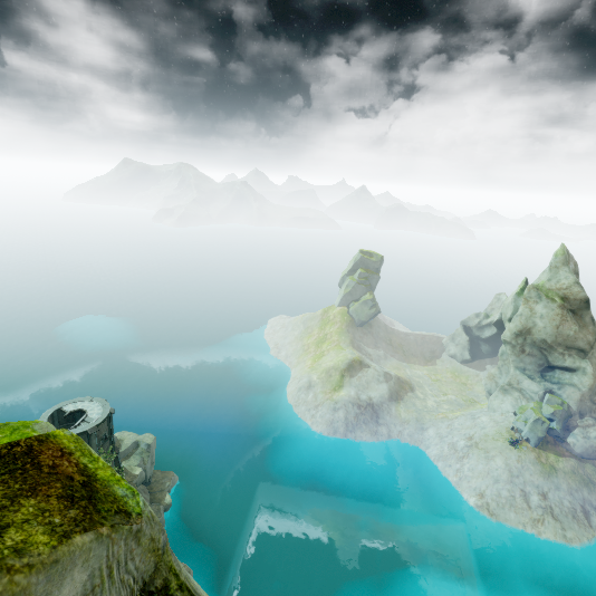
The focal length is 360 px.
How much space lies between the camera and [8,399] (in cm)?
7938

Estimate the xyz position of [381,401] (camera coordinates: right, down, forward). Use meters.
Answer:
(15.47, 19.27, 66.90)

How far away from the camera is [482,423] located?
58357 mm

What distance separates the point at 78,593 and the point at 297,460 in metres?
64.1

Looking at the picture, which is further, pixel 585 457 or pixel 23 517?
pixel 585 457

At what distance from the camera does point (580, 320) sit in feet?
192

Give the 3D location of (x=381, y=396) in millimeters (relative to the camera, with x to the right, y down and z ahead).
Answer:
(15606, 18595, 67440)

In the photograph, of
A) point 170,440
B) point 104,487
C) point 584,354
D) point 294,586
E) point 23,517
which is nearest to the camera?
point 23,517

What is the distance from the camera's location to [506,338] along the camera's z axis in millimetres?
62458

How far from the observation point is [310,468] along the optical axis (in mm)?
58771

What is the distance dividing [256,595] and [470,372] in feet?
192

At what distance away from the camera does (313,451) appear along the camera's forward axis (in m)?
60.4

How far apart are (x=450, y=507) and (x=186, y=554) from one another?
35797 millimetres

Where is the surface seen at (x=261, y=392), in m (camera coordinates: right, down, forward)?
(-7.98, 21.03, 79.86)

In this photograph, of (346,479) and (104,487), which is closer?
(104,487)

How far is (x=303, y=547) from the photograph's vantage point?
2000 inches

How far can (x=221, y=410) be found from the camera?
7652 centimetres

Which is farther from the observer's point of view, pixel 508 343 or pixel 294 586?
pixel 508 343

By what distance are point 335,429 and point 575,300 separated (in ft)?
147

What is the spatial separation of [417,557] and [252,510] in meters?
24.3

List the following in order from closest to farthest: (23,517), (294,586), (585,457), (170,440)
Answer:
(23,517), (294,586), (585,457), (170,440)

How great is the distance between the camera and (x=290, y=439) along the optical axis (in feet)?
210

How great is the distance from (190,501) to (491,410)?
166ft
